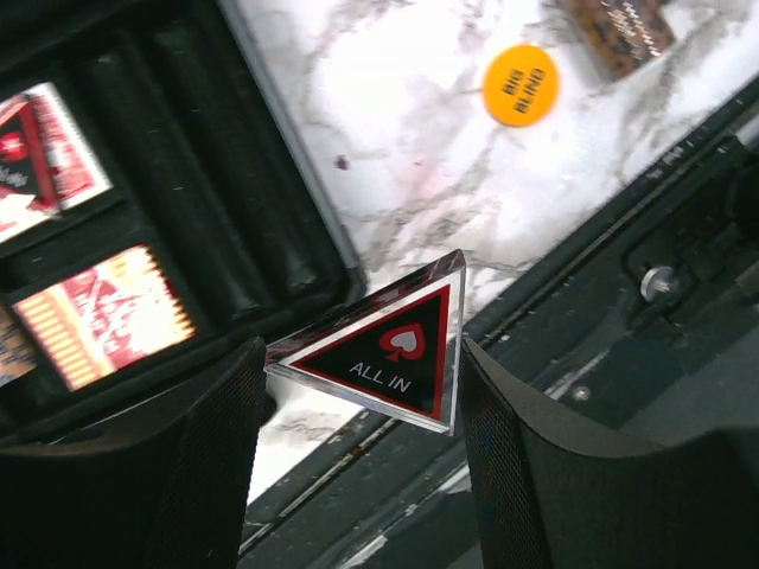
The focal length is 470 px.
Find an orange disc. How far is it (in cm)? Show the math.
Location: (521, 84)
Edges: (507, 124), (533, 47)
Apparent span = sqrt((533 - 507)**2 + (124 - 47)**2) = 81 px
Real span ~ 4.9 cm
Depth = focal length * real span / apparent span = 470 * 4.9 / 81 = 28.4 cm
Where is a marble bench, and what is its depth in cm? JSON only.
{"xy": [403, 142], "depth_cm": 30.3}
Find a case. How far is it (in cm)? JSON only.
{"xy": [178, 178], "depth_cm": 28.7}
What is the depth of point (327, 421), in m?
0.348
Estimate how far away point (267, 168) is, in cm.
28.1
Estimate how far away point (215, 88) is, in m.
0.275
